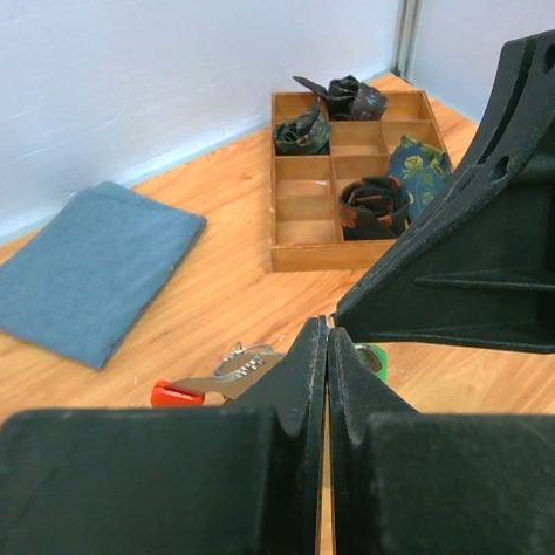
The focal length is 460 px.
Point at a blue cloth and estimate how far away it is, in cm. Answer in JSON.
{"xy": [70, 294], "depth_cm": 54.3}
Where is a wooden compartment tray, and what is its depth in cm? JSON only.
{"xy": [307, 241], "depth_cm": 61.8}
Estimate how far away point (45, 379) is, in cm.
49.2
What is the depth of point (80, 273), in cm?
56.2
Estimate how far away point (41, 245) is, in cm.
58.7
